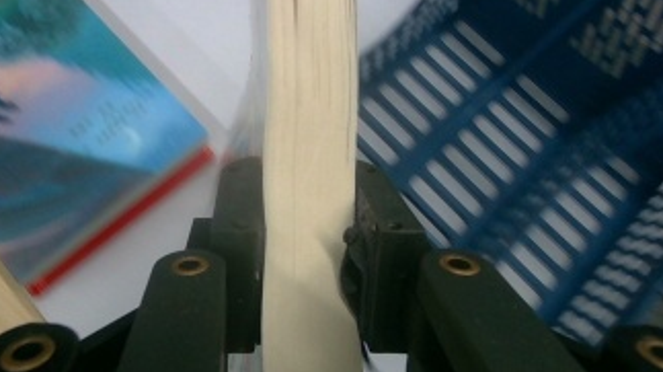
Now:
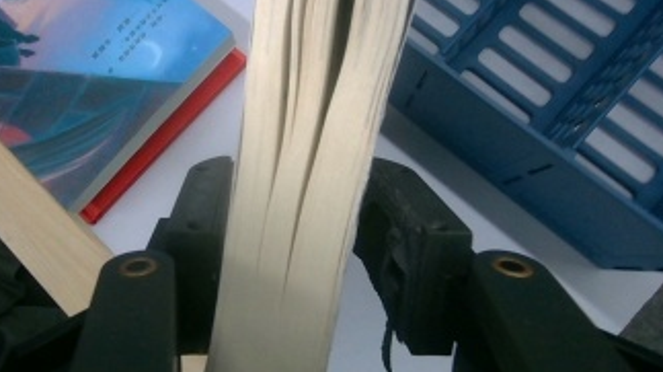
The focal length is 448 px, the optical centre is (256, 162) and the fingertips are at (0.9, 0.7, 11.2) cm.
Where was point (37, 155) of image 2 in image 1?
out of view
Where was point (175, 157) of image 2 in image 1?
[134, 240]
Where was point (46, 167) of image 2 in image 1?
[1, 234]
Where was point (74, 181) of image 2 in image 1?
[30, 252]
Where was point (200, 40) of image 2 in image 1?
[177, 134]
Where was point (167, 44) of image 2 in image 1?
[146, 134]
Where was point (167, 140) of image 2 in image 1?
[129, 224]
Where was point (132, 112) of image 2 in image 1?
[101, 192]
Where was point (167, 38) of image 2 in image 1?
[147, 128]
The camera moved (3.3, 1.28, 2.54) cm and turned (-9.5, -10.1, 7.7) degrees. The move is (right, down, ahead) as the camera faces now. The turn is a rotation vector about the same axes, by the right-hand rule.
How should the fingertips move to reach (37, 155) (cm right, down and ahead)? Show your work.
In image 1: out of view, so can't triangulate
Estimated depth ~ 31.4 cm
Right of the camera = (x - centre x) * depth / focal length = (37 - 256) * 31.4 / 448 = -15.3 cm
Down from the camera = (y - centre y) * depth / focal length = (155 - 162) * 31.4 / 448 = -0.5 cm
From the fingertips = (right, down, depth) - fingertips = (-15.3, -0.5, 31.4) - (0.9, 0.7, 11.2) = (-16.2, -1.2, 20.2) cm
Between the fingers? no
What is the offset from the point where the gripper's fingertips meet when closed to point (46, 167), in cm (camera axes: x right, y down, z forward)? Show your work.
In image 1: (1, 234)
Lens distortion: small
Without the rotation = (1, 234) rotated by (9.5, 10.1, -7.7) degrees = (106, 182)
Disparity in x = 106 - 46 = 60 px
Pixels from centre = 106 - 256 = -150 px
Depth = (focal length * move right - pixels from centre * move ahead) / disparity = (448 * 3.3 - (-150) * 2.54) / 60 = (1478.4 - (-381)) / 60 = 1859.4 / 60 = 31.0 cm
Right of the camera = (x - centre x) * depth / focal length = (46 - 256) * 31.0 / 448 = -14.5 cm
Down from the camera = (y - centre y) * depth / focal length = (167 - 162) * 31.0 / 448 = 0.3 cm
From the fingertips = (right, down, depth) - fingertips = (-14.5, 0.3, 31.0) - (0.9, 0.7, 11.2) = (-15.4, -0.4, 19.8) cm
Between the fingers? no
